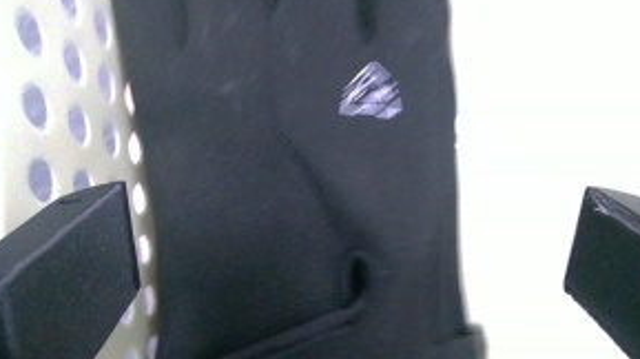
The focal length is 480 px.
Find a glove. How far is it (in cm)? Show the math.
Position in the image: (284, 45)
Edges: (155, 229), (454, 201)
Size in the image = √((454 − 155)² + (229 − 201)²) = 300 px
Real size ≈ 8.2 cm
Distance from the camera = focal length × real size ÷ size in the image = 480 × 8.2 ÷ 300 = 13.1 cm
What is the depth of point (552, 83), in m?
0.161
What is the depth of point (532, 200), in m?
0.159
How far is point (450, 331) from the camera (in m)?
0.131
